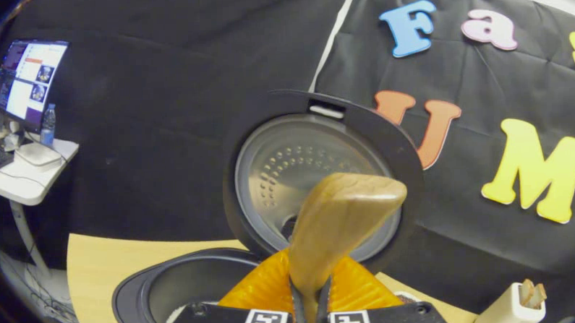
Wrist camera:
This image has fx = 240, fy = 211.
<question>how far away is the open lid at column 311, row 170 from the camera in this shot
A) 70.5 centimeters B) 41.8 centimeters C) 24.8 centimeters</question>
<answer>C</answer>
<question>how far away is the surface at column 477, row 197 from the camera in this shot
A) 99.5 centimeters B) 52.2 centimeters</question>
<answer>B</answer>
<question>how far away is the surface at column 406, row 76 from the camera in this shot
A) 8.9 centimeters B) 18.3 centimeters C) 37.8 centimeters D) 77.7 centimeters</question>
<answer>D</answer>
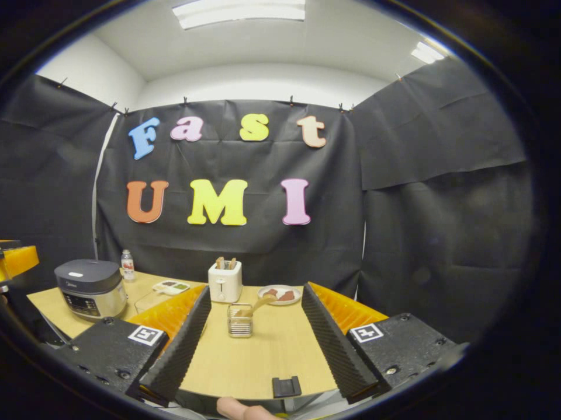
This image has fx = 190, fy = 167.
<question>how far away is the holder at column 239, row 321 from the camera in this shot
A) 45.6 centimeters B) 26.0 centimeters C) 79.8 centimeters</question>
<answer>A</answer>
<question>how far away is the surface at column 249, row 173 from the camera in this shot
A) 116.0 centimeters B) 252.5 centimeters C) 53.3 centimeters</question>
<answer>A</answer>
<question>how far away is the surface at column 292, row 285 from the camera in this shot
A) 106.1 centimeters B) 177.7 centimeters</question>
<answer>A</answer>
